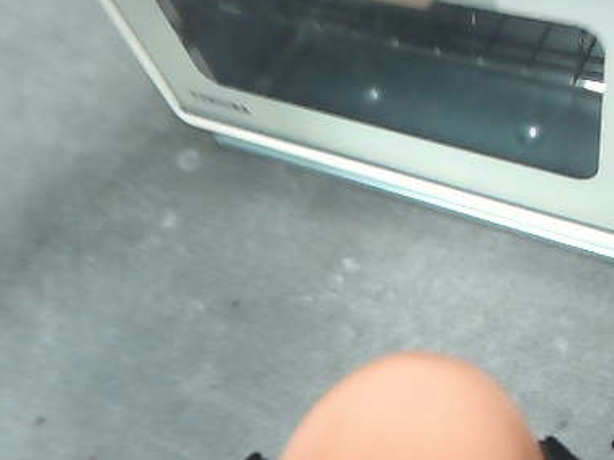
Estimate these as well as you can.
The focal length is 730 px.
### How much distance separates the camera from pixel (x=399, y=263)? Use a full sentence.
The distance between the camera and pixel (x=399, y=263) comes out to 16.0 in.

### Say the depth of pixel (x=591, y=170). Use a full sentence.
The estimated depth of pixel (x=591, y=170) from the camera is 12.3 in.

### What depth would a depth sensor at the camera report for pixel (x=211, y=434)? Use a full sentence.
Measured from the camera, pixel (x=211, y=434) is 15.1 in away.

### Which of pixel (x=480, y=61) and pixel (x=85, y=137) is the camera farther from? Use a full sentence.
Between pixel (x=480, y=61) and pixel (x=85, y=137), the greater distance from the camera belongs to pixel (x=85, y=137).

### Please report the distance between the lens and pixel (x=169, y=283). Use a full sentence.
Pixel (x=169, y=283) lies at roughly 17.5 in from the camera.

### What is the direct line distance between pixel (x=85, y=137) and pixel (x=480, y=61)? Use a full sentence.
The distance separating pixel (x=85, y=137) and pixel (x=480, y=61) is roughly 10.9 in.

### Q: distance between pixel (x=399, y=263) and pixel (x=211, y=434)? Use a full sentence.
The Euclidean distance from pixel (x=399, y=263) to pixel (x=211, y=434) measures 5.3 in.

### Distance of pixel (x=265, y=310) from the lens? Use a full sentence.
The camera is separated from pixel (x=265, y=310) by 16.3 in.

